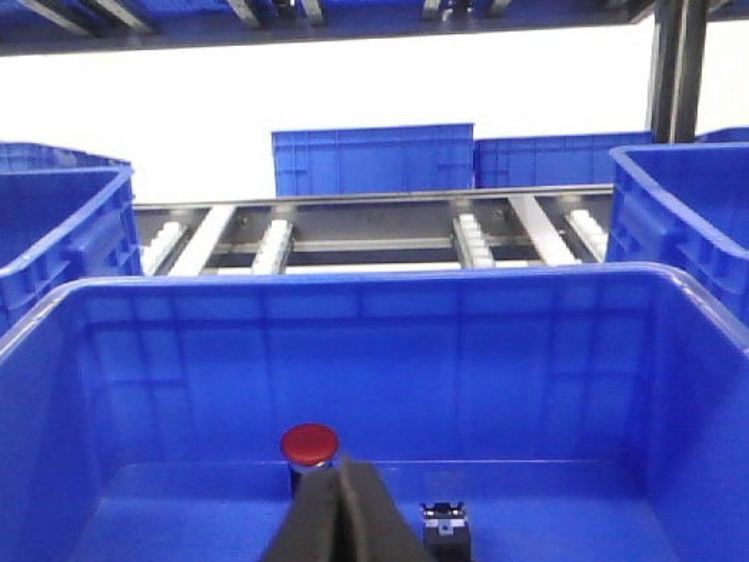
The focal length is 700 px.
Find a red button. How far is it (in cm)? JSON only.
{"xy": [309, 444], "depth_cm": 45.3}
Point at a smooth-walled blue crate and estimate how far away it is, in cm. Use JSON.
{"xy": [602, 413], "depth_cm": 50.8}
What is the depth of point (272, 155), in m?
1.41
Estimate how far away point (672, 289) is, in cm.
44.3
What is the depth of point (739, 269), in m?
0.48
